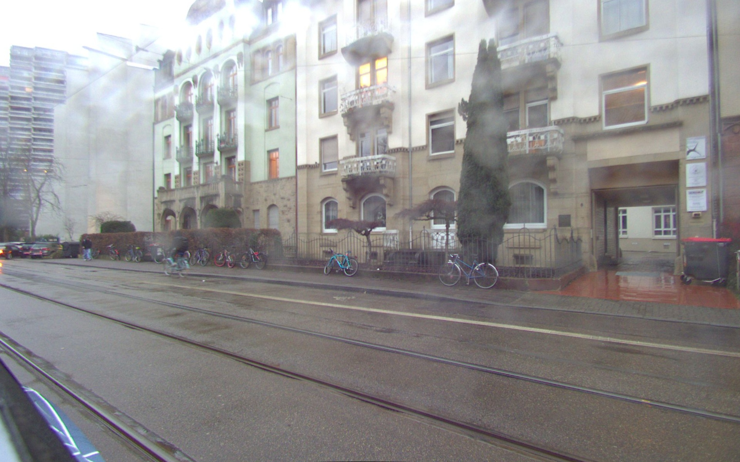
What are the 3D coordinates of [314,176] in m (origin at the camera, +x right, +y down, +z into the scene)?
(-3.09, -3.17, 23.76)

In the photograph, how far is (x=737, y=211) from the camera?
39.8ft

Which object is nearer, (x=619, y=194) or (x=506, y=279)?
(x=506, y=279)

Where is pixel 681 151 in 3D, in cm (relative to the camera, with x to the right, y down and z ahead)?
(1061, -255, 1287)

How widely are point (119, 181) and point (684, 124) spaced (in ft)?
173

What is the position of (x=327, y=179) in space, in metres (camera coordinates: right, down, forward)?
(-2.20, -2.94, 23.08)

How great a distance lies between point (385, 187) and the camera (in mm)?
19263

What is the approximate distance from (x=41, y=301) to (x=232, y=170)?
2145 cm

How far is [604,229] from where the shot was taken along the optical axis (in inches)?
721

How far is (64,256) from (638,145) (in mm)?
41267

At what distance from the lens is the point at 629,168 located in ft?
47.5

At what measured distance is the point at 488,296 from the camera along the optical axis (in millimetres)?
9998

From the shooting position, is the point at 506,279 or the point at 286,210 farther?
the point at 286,210

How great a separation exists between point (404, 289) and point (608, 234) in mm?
15162

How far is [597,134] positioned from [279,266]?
13394 millimetres

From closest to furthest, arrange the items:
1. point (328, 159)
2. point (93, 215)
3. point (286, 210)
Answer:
point (328, 159), point (286, 210), point (93, 215)

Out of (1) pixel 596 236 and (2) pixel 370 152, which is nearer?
(1) pixel 596 236

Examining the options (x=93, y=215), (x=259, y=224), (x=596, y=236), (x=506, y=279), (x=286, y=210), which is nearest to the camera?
(x=506, y=279)

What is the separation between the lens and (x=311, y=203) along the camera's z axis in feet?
78.1

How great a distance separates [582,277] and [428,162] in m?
8.84

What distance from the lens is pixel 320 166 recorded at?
77.2 ft

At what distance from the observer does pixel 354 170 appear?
2047 centimetres

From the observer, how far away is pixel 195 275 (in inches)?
626
